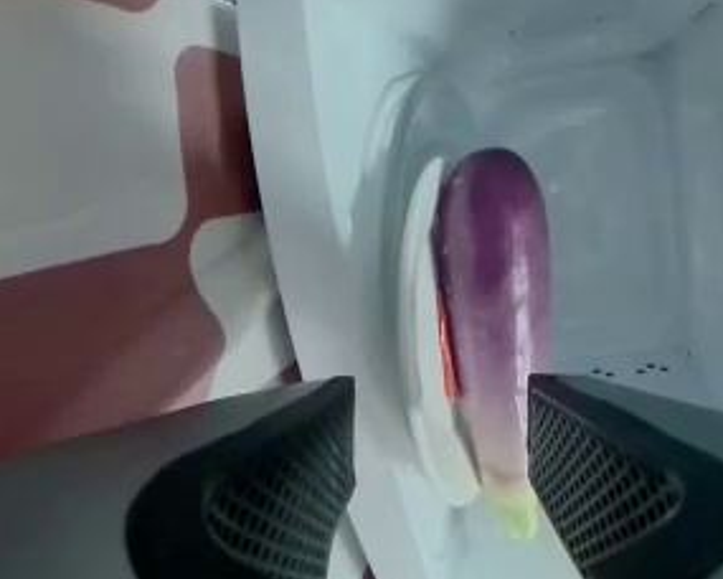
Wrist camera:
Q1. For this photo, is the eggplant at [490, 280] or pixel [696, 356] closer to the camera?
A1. The eggplant at [490, 280] is closest.

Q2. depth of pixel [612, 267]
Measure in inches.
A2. Maybe 12.1 inches.

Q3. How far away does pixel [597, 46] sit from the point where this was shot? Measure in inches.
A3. 8.7 inches, roughly.

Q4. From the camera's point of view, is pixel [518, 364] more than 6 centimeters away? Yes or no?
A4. yes

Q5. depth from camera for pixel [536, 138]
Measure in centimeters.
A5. Approximately 30.0 centimeters.

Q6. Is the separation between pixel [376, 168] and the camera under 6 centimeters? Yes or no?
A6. no

